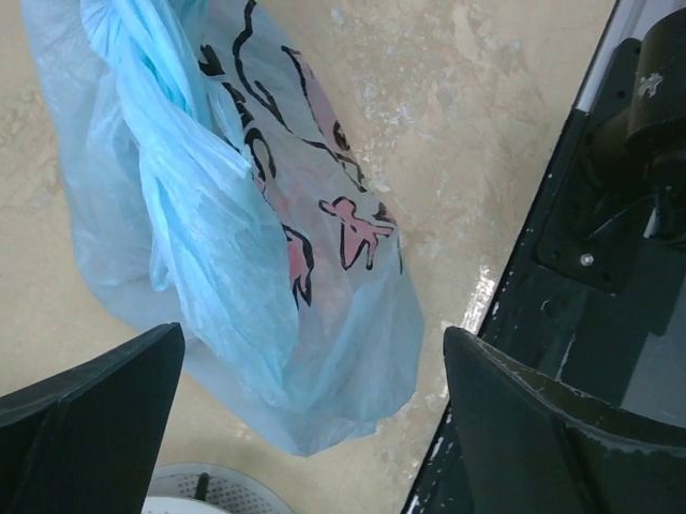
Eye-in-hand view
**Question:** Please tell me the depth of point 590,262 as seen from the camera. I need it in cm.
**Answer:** 34.7

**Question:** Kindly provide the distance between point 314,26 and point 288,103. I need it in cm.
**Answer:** 13.8

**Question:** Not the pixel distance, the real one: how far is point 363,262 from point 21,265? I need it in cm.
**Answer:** 28.2

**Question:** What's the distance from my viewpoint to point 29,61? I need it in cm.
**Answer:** 37.4

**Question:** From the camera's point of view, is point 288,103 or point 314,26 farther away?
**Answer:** point 314,26

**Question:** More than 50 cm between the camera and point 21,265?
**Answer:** No

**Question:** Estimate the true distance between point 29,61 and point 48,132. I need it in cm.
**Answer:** 6.4

